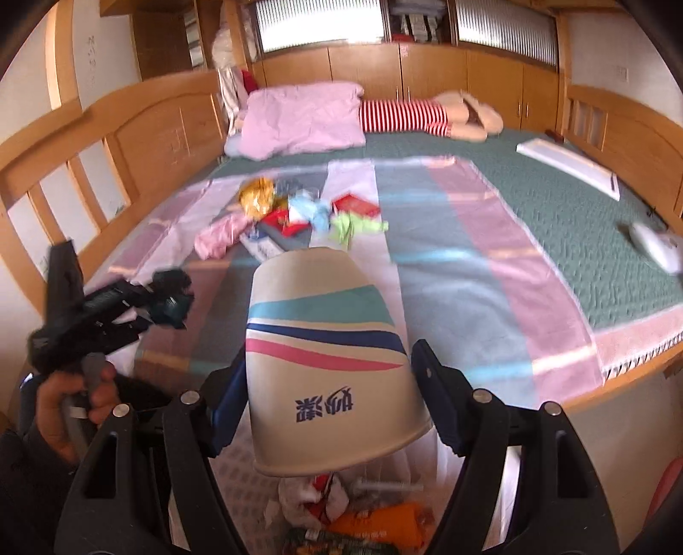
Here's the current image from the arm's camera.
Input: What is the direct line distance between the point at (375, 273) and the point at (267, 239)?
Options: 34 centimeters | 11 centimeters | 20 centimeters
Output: 20 centimeters
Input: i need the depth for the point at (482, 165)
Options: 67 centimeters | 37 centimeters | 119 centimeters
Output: 67 centimeters
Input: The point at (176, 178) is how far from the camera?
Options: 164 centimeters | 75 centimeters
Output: 75 centimeters
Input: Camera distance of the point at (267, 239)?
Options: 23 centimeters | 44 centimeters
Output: 44 centimeters
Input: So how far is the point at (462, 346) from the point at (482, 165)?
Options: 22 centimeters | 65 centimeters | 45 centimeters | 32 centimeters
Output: 65 centimeters
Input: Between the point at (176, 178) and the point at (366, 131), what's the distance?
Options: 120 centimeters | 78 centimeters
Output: 78 centimeters
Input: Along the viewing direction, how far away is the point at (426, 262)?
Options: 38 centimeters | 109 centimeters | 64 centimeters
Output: 38 centimeters
